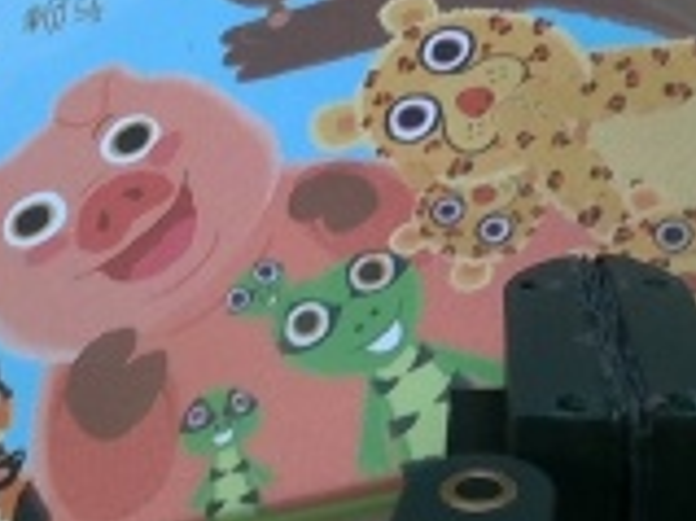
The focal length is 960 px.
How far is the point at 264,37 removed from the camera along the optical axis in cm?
15.7

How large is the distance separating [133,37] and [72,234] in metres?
0.046

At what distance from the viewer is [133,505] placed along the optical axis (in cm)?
11.5

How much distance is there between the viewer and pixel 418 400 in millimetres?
102

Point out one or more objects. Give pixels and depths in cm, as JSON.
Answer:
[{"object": "book", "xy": [24, 85], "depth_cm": 16.7}]

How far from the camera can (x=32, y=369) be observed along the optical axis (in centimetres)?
12.1

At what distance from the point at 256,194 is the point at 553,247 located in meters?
0.042

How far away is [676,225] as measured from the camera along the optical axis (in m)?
0.112

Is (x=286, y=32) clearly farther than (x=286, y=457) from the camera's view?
Yes

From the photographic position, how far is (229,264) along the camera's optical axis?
0.408 feet

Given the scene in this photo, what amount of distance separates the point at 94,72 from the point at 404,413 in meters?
0.091

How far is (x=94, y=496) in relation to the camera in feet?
0.368

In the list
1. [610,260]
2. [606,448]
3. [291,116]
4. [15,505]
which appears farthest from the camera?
[291,116]

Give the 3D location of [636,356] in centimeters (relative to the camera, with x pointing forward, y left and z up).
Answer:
(7.5, -2.3, -0.8)

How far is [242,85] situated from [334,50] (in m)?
0.015

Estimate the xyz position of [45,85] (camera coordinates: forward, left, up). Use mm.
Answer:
(165, 48, 28)

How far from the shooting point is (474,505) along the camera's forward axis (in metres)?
0.066
